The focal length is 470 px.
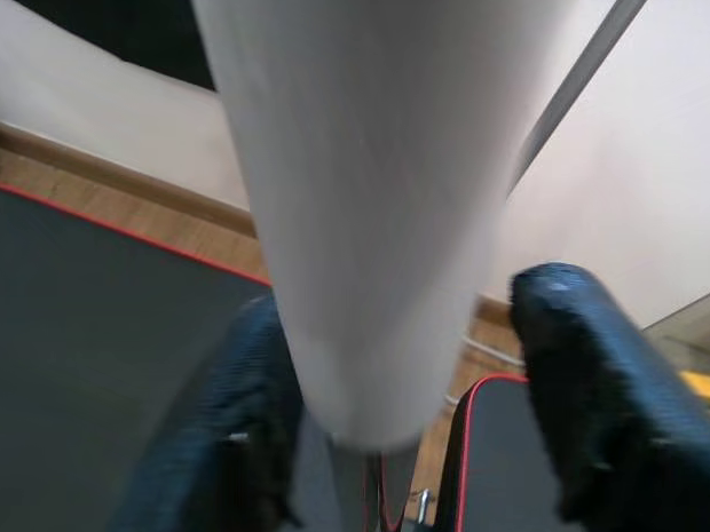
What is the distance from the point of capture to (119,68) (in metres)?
0.66

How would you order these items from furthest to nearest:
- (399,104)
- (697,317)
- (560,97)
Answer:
1. (697,317)
2. (560,97)
3. (399,104)

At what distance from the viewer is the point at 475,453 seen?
327 millimetres

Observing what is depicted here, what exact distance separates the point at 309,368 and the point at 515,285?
4.0cm

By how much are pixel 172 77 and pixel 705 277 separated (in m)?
0.81

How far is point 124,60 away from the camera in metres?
0.59

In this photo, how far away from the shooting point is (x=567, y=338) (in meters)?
0.07

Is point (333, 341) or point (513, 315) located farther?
point (513, 315)

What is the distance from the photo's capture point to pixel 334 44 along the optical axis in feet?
0.16

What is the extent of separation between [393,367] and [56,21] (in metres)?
0.71

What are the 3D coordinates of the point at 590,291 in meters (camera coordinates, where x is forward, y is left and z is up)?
(0.072, -0.036, -0.004)

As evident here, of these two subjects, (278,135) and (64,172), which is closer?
(278,135)

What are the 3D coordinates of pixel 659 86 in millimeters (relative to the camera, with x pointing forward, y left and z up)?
(492, -326, 193)

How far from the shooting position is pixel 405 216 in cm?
5.7

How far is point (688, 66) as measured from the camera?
0.47 m

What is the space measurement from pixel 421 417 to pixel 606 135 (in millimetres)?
587

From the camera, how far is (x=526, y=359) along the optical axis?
0.272 feet
